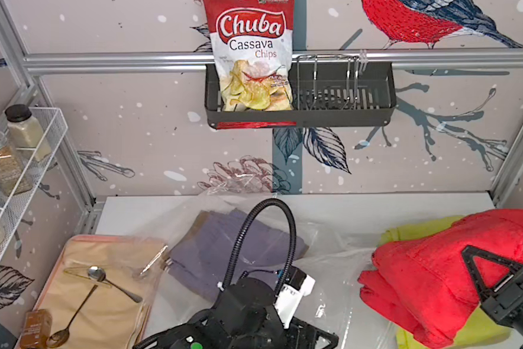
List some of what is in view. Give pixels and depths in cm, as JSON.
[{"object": "yellow spice jar", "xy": [23, 131], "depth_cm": 81.8}, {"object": "brown spice jar", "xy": [4, 164], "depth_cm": 75.4}, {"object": "pink tray with beige mat", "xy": [96, 294], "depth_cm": 102.7}, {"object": "amber sauce bottle", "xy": [37, 331], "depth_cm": 91.9}, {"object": "metal spoon", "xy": [60, 337], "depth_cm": 93.8}, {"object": "red Chuba cassava chips bag", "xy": [252, 34], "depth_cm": 83.9}]
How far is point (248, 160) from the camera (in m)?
1.205
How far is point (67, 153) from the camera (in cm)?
113.3
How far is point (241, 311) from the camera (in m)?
0.552
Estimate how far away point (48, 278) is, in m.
1.048
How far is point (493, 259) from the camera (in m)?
0.517
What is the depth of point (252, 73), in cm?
86.0
